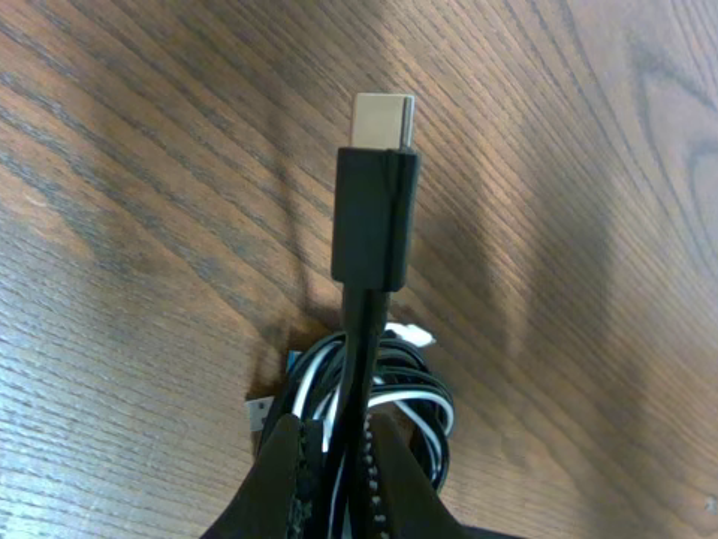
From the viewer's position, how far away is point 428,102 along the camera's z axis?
222 mm

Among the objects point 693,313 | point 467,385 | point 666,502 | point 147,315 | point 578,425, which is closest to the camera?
point 147,315

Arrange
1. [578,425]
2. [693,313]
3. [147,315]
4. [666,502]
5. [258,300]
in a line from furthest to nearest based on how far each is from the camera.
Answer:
1. [666,502]
2. [693,313]
3. [578,425]
4. [258,300]
5. [147,315]

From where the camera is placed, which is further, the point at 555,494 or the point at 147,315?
the point at 555,494

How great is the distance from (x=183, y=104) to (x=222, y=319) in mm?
80

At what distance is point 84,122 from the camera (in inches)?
5.99

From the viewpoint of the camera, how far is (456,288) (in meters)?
0.25

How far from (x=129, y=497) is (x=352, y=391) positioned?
14.3 centimetres

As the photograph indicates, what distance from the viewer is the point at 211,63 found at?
17.0 centimetres

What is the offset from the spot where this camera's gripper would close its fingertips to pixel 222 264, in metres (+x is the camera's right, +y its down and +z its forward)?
(-0.047, -0.036, 0.089)

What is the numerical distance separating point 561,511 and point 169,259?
0.31 m

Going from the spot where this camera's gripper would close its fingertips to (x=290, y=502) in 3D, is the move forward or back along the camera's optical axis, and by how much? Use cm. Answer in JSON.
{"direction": "back", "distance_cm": 3.0}

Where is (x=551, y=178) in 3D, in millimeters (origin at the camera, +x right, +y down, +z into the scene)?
(107, -50, 275)

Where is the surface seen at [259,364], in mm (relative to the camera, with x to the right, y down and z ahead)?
(-41, 39, 199)

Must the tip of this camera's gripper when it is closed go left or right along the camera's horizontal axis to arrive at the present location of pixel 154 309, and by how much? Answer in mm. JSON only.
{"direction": "left", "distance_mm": 69}

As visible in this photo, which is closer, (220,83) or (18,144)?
(18,144)

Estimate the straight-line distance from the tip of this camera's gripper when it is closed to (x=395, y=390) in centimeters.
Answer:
11.9

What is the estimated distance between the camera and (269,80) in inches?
7.18

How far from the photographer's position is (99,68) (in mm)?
152

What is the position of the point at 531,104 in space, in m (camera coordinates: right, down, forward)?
(0.090, -0.087, 0.257)

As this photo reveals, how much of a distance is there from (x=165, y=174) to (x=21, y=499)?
0.12m

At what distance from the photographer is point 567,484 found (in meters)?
0.34

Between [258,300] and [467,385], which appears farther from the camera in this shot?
[467,385]

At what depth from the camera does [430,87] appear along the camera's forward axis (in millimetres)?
221

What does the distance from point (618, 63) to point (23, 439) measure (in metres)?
0.35

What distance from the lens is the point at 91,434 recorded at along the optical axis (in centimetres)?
16.9

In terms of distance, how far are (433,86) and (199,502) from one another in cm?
20.6
